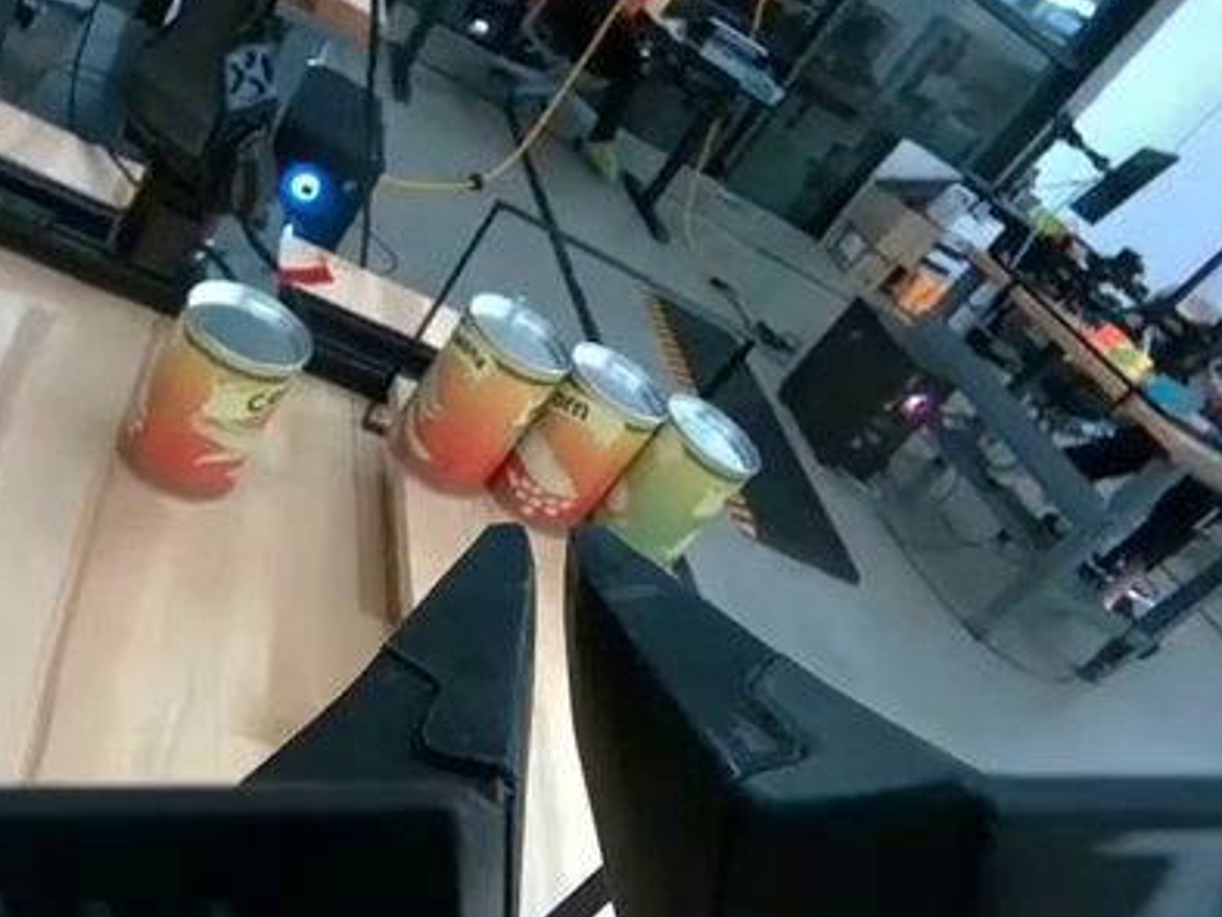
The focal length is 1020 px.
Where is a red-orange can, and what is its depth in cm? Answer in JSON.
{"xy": [592, 427], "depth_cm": 56.9}
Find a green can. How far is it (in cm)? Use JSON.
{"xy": [698, 461], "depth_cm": 58.2}
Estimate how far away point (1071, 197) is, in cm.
380.5
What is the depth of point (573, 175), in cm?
440.8
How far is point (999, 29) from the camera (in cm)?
462.8
